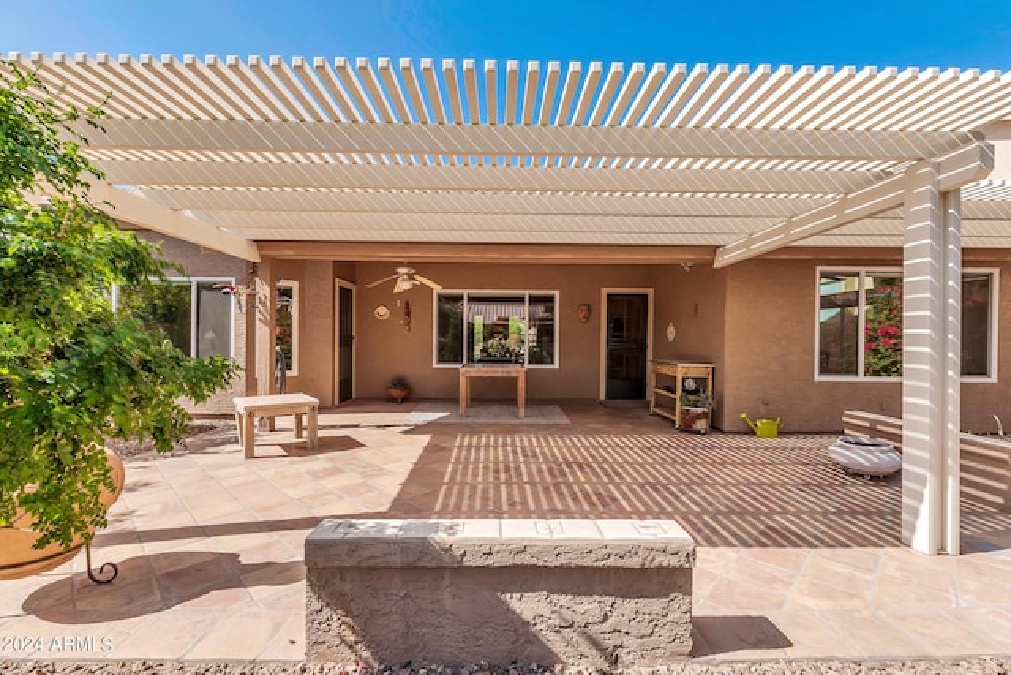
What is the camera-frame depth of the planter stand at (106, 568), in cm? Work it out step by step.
Opposite edges: (84, 546), (118, 573)
Real span across the view ~ 24.1 cm
Span in pixels = sqrt((118 - 84)**2 + (573 - 546)**2) = 43 px
Focal length ~ 440 px
Depth = focal length * real span / span in pixels = 440 * 24.1 / 43 = 246.6 cm
